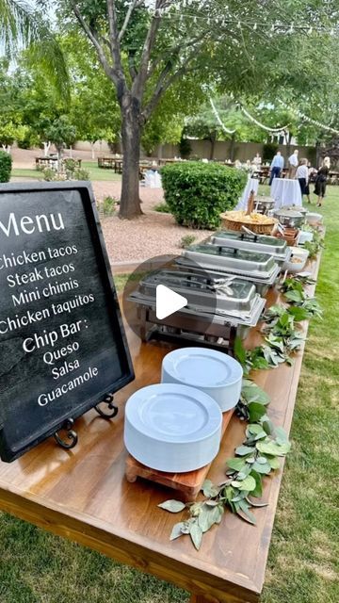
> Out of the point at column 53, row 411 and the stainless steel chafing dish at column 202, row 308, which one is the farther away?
the stainless steel chafing dish at column 202, row 308
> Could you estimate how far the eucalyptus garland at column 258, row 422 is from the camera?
179 centimetres
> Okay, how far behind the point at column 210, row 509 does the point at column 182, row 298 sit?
69 centimetres
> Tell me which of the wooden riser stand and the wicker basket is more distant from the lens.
the wicker basket
